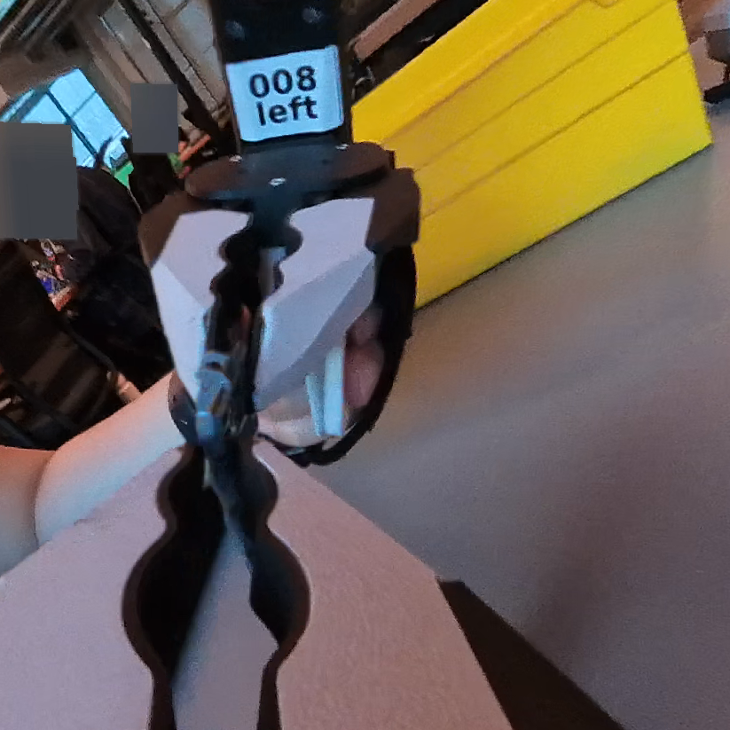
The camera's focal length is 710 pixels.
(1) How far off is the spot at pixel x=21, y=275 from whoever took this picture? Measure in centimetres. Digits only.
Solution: 250.1
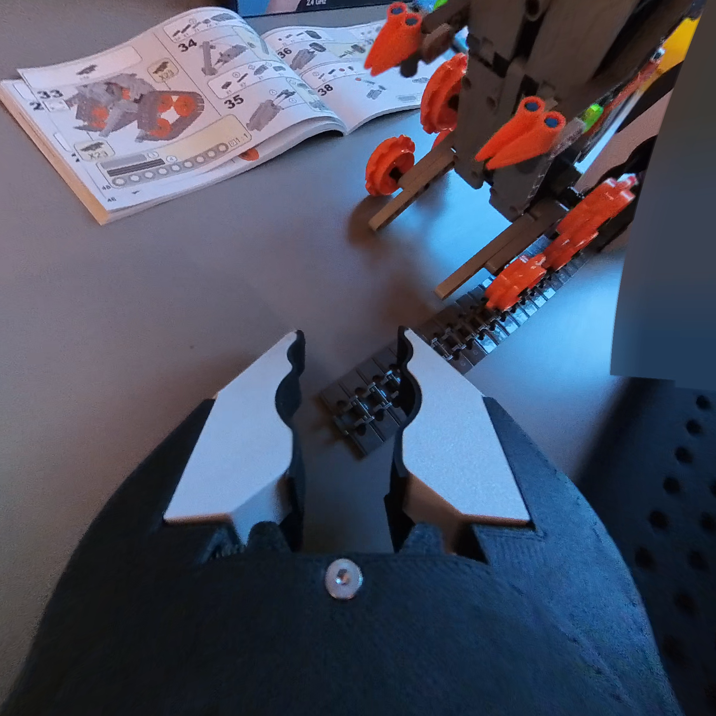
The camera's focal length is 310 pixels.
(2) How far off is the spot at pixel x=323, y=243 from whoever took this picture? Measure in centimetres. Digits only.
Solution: 20.0
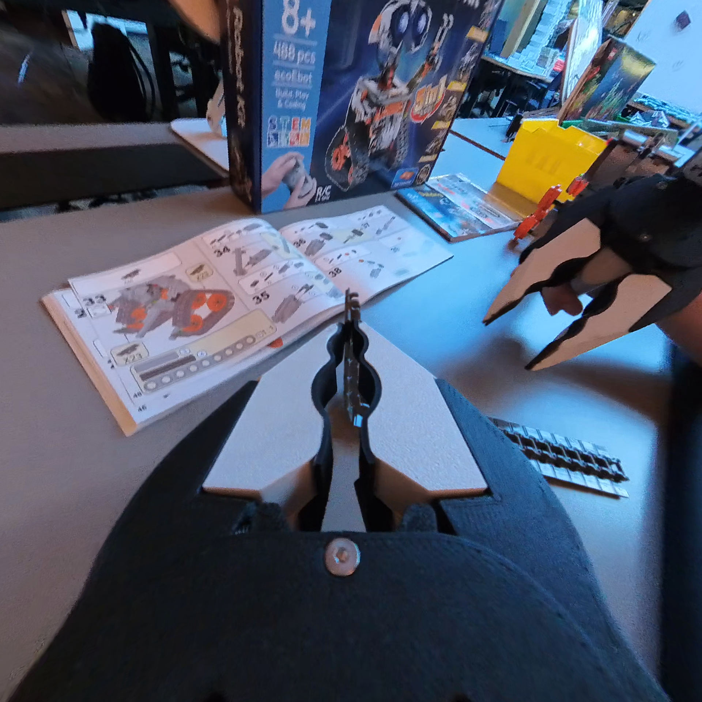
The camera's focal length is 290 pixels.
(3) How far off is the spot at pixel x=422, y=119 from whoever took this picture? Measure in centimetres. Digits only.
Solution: 38.0
